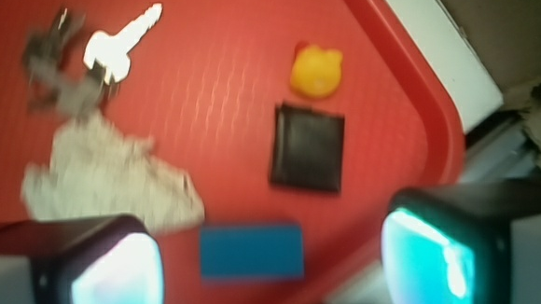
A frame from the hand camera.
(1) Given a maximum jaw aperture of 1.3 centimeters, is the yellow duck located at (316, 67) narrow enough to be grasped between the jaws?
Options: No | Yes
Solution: No
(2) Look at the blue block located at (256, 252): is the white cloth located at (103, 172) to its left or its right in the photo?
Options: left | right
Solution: left
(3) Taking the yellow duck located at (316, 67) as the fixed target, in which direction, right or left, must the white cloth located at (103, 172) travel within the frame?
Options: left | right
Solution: right
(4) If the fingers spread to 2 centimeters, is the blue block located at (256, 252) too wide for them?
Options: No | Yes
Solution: Yes
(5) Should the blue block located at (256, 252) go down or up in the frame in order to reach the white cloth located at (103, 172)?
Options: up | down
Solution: up
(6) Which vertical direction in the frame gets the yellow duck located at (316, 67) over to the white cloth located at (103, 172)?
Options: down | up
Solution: down
